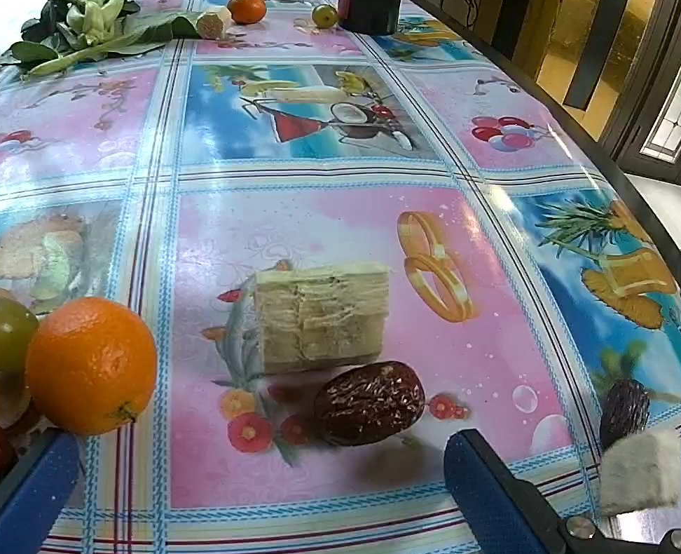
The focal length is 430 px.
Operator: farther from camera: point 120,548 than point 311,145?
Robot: nope
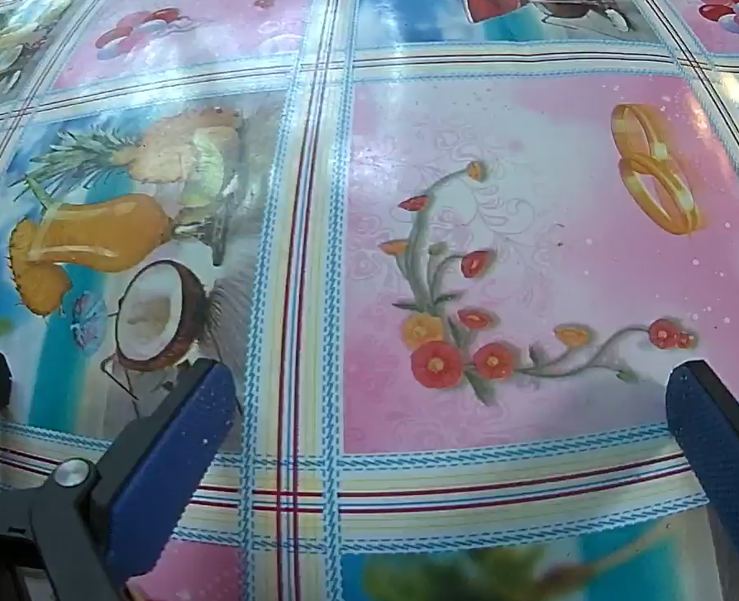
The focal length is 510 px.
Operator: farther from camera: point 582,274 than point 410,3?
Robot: nope
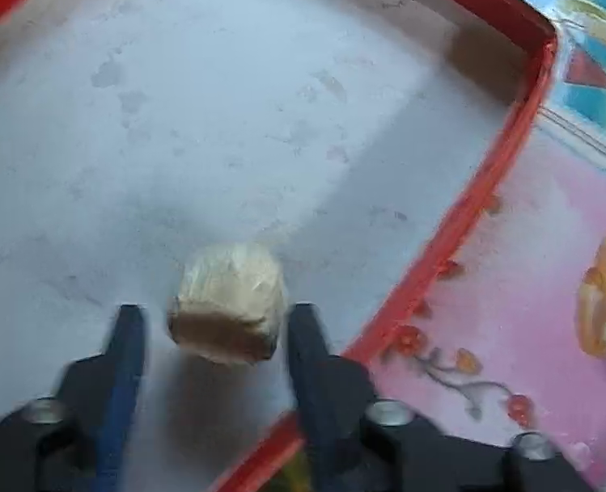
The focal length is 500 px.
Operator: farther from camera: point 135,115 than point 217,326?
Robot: yep
